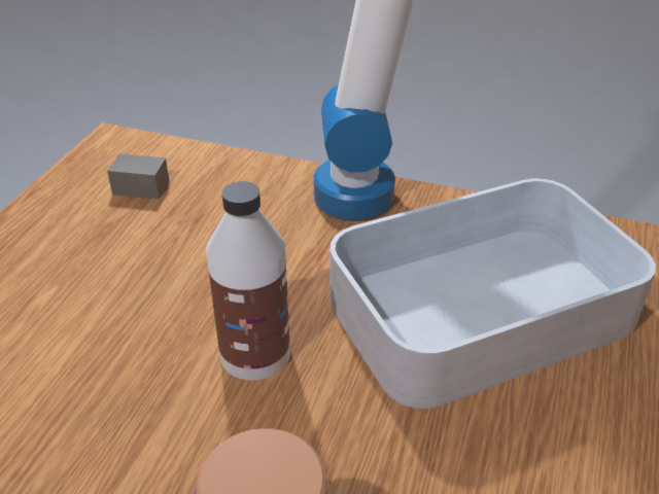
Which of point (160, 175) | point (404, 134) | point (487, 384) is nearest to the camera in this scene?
point (487, 384)

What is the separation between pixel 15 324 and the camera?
74.8 centimetres

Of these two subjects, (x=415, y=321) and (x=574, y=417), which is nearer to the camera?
(x=574, y=417)

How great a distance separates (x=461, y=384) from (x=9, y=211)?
0.568 meters

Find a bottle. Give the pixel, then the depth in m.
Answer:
[248, 286], 0.620 m

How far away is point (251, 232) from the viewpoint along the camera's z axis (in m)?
0.607

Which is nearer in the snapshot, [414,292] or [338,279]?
[338,279]

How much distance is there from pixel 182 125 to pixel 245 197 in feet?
7.851

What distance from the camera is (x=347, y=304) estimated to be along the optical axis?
0.714 metres

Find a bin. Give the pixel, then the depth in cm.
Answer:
(484,288), 78.4 cm

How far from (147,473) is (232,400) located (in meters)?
0.097

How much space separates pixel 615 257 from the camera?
762mm

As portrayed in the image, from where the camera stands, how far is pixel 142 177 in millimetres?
897

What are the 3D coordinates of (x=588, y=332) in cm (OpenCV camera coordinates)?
(23.9, 7.9, 69.9)

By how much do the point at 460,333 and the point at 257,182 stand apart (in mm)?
342

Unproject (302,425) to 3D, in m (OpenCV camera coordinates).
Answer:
(-0.023, 0.153, 0.652)

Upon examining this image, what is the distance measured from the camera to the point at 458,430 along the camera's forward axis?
2.123 ft

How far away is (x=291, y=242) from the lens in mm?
849

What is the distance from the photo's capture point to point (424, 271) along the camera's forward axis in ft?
2.643

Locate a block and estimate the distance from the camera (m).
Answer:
(138, 176), 0.898 m
